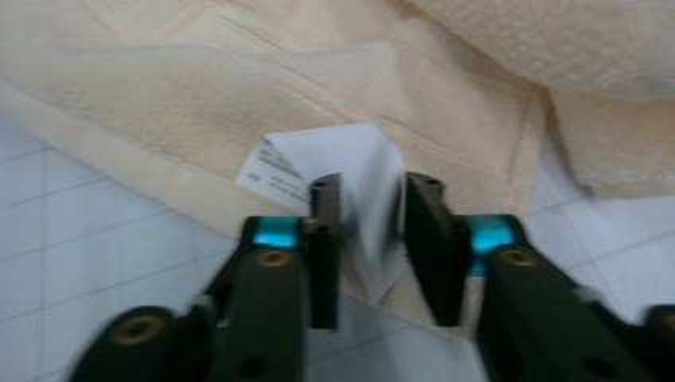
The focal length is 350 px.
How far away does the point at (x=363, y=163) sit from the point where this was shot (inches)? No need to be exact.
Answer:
4 inches.
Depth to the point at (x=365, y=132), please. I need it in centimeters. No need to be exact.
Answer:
10 centimeters.
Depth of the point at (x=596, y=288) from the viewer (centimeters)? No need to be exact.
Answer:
10 centimeters.
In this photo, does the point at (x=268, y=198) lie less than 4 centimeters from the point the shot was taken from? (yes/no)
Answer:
No.
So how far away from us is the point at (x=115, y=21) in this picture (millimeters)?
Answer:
147 millimeters.
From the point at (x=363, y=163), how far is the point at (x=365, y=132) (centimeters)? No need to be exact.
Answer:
1 centimeter.
